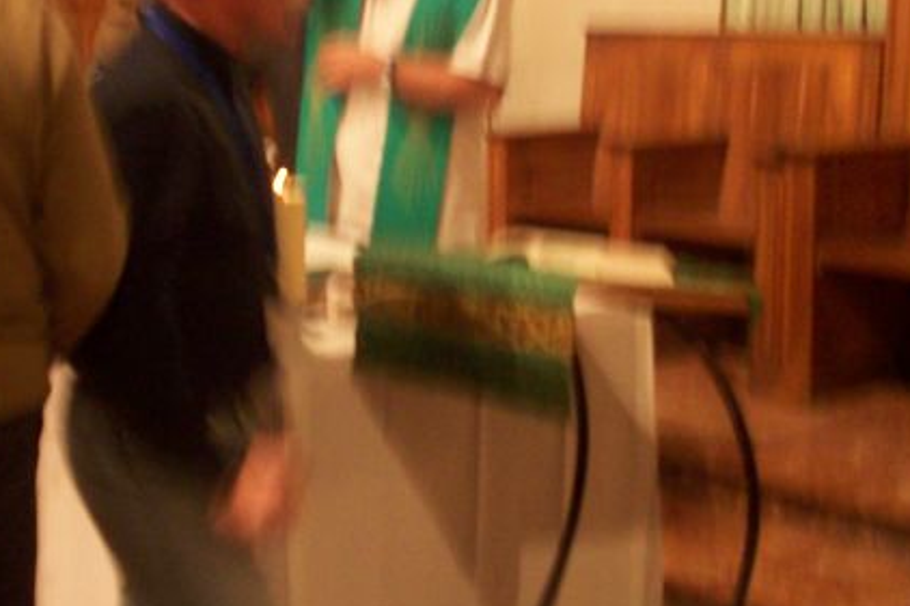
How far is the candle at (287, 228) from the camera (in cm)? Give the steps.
Opposite edges: (287, 168), (295, 307)
Physical size ~ 24.9 cm
Apparent size = sqrt((295 - 287)**2 + (307 - 168)**2) = 139 px
Focal length ~ 1840 px
Depth = focal length * physical size / apparent size = 1840 * 24.9 / 139 = 329.6 cm
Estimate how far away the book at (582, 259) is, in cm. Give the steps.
Opposite edges: (491, 246), (674, 269)
Physical size ~ 32.0 cm
Apparent size = sqrt((674 - 491)**2 + (269 - 246)**2) = 184 px
Depth = focal length * physical size / apparent size = 1840 * 32.0 / 184 = 320.0 cm
